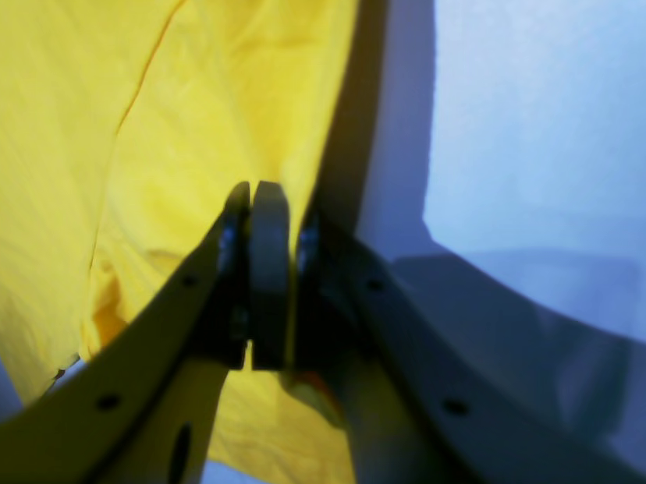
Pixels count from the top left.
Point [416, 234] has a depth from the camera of 10.7 cm.
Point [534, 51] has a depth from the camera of 8.1 cm.
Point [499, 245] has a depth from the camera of 9.6 cm.
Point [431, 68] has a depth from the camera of 9.3 cm.
